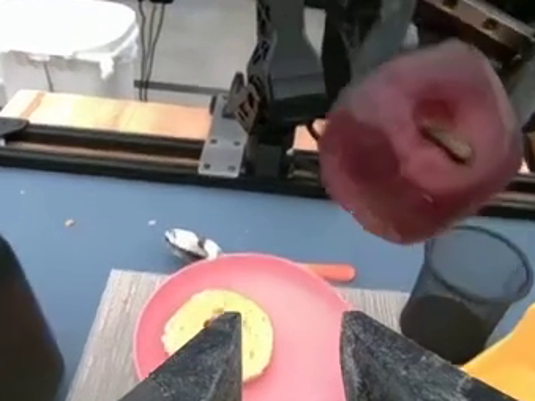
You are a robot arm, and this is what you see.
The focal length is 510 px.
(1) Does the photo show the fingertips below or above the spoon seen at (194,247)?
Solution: below
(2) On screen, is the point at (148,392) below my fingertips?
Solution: yes
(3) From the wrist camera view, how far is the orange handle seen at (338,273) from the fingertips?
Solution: 44.3 cm
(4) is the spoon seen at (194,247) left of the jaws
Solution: yes
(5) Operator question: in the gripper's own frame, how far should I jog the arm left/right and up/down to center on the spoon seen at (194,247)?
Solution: left by 7.3 cm and down by 12.6 cm
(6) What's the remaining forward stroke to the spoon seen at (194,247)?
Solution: 40.8 cm
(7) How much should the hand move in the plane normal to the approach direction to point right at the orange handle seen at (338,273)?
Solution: right by 7.9 cm and down by 15.6 cm
